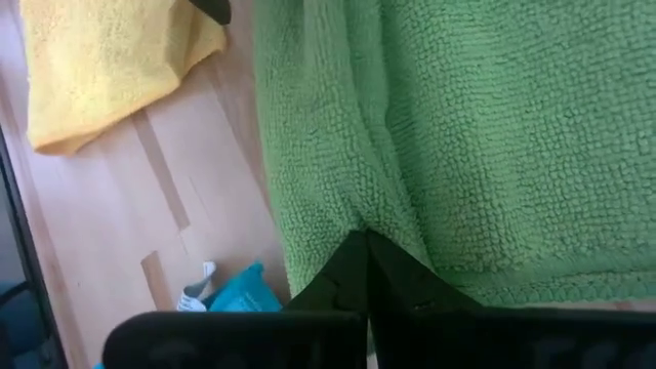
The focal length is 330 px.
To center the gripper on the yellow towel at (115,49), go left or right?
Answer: I'd say left.
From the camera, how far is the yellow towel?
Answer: It's about 17.1 cm away.
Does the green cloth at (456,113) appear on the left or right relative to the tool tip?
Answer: It's right for the green cloth.
